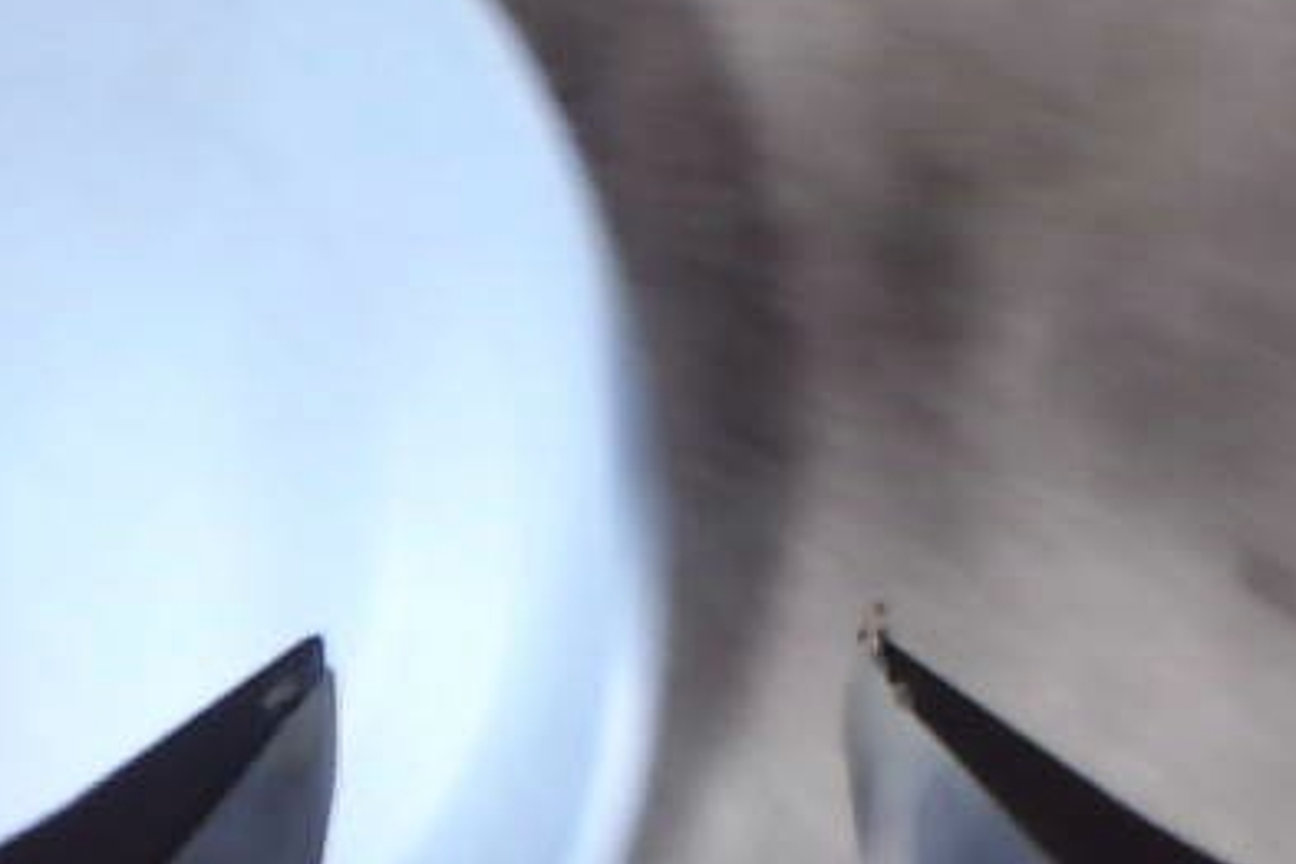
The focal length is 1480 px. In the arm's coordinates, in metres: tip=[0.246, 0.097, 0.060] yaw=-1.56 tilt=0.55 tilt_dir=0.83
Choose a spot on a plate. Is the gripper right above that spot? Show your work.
Plate: pixel (74, 278)
Spot straight below the gripper: (794, 640)
Error right in the image ≈ -0.102 m
Error up in the image ≈ 0.043 m
Image right, in the arm's axes = (cos(yaw), sin(yaw)) = (cos(-1.56), sin(-1.56)) = (0.011, -1.000)
Image up, in the arm's axes = (-sin(yaw), cos(yaw)) = (1.000, 0.011)
Move = error right × image right + error up × image up = -0.102 × (0.011, -1.000) + 0.043 × (1.000, 0.011) = (0.042, 0.102) m
Target = tip + move = (0.246, 0.097) + (0.042, 0.102) = (0.288, 0.199) m
Length of the move = √(0.042² + 0.102²) = 0.110 m
Lined up (within 0.02 m)? 0.110 ≥ 0.02, so no
